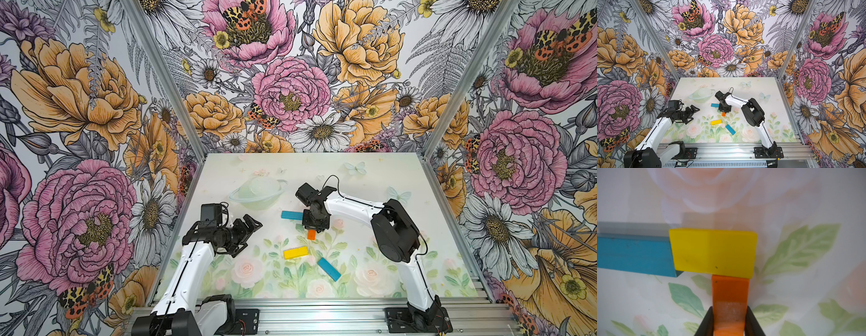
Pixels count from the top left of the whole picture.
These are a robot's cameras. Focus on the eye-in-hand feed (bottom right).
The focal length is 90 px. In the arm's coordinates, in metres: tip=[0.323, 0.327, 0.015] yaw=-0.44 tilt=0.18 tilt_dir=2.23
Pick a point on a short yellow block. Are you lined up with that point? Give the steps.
Short yellow block: pixel (713, 250)
Where the gripper would land: (730, 307)
Gap right in the image ≈ -0.011 m
Gap up in the image ≈ 0.060 m
Image right, in the arm's axes = (cos(yaw), sin(yaw)) = (cos(-0.44), sin(-0.44)) = (0.905, -0.426)
Image up, in the arm's axes = (-sin(yaw), cos(yaw)) = (0.426, 0.905)
Move = gap right × image right + gap up × image up = -0.011 × (0.905, -0.426) + 0.060 × (0.426, 0.905) = (0.016, 0.059) m
Target = tip + move = (0.323, 0.327) + (0.016, 0.059) = (0.339, 0.386) m
Distance to move = √(0.016² + 0.059²) = 0.061 m
Lined up (within 0.02 m)? 0.061 ≥ 0.02, so no
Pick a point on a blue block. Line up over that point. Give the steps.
Blue block: pixel (635, 253)
Where the gripper would land: (730, 307)
Gap right in the image ≈ -0.076 m
Gap up in the image ≈ 0.054 m
Image right, in the arm's axes = (cos(yaw), sin(yaw)) = (cos(-0.44), sin(-0.44)) = (0.905, -0.426)
Image up, in the arm's axes = (-sin(yaw), cos(yaw)) = (0.426, 0.905)
Move = gap right × image right + gap up × image up = -0.076 × (0.905, -0.426) + 0.054 × (0.426, 0.905) = (-0.046, 0.081) m
Target = tip + move = (0.323, 0.327) + (-0.046, 0.081) = (0.277, 0.408) m
Distance to move = √((-0.046)² + 0.081²) = 0.093 m
Already lined up (within 0.02 m)? 0.093 ≥ 0.02, so no
